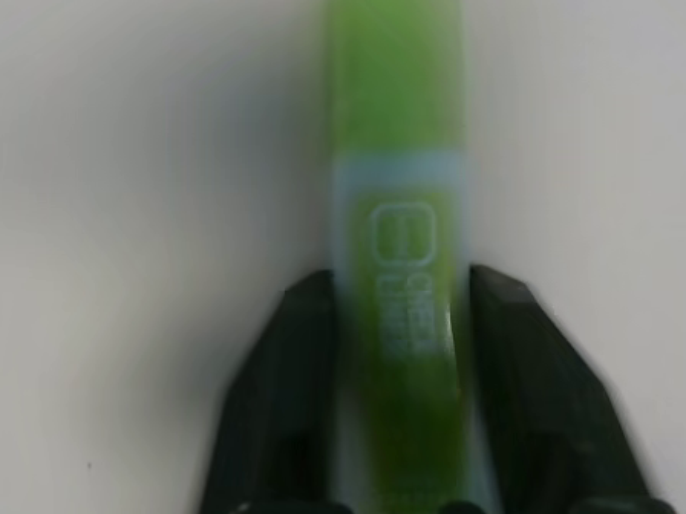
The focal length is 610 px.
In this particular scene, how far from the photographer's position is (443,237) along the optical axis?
0.106 meters

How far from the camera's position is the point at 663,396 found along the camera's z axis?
4.48 inches

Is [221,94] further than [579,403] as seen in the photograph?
Yes

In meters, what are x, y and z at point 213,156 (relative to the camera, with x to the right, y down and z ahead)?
(-0.026, -0.020, 0.123)

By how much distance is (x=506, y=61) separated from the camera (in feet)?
0.395

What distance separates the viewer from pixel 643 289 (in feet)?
0.379

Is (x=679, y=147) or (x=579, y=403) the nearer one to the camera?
(x=579, y=403)

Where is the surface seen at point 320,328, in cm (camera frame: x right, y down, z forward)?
(-0.3, 1.1, 9.7)

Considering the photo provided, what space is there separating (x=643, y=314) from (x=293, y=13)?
92 millimetres

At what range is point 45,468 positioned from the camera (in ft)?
0.394

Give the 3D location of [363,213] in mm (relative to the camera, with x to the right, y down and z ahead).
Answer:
(4, -8, 107)

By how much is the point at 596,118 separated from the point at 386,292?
5.6 centimetres

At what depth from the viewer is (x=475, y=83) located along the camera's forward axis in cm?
12.1

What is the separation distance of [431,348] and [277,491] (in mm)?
42

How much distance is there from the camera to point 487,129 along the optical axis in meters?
0.120

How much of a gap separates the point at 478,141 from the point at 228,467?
7.8cm

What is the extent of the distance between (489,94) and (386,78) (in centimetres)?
2.5

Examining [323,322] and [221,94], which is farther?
[221,94]

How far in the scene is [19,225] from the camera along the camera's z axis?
0.124 metres

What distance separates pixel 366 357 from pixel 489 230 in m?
0.036

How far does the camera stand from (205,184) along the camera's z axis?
0.401ft
